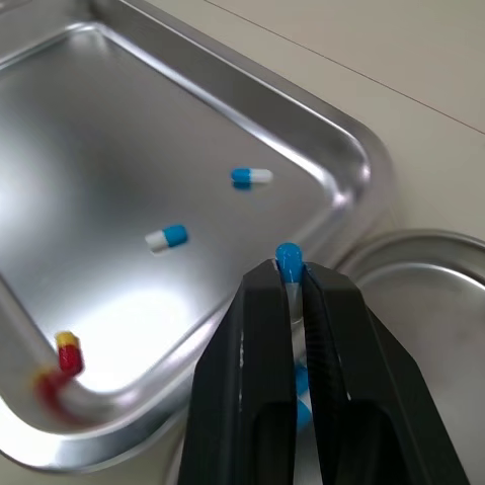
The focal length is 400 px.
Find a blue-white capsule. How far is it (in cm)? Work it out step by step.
Position in the image: (170, 237)
Edge pixels: (148, 244), (185, 231)
Apparent size = √((185 - 148)² + (244 - 231)²) = 39 px
True size ≈ 2.0 cm
Distance from the camera = focal length × true size / apparent size = 400 × 2.0 / 39 = 20.5 cm
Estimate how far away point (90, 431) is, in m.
0.134
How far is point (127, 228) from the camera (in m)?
0.211
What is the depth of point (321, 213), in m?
0.215
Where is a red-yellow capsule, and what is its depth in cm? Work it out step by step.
Position in the image: (71, 361)
Edge pixels: (67, 331), (72, 375)
Apparent size = √((72 - 67)² + (375 - 331)²) = 44 px
True size ≈ 1.9 cm
Distance from the camera = focal length × true size / apparent size = 400 × 1.9 / 44 = 17.3 cm
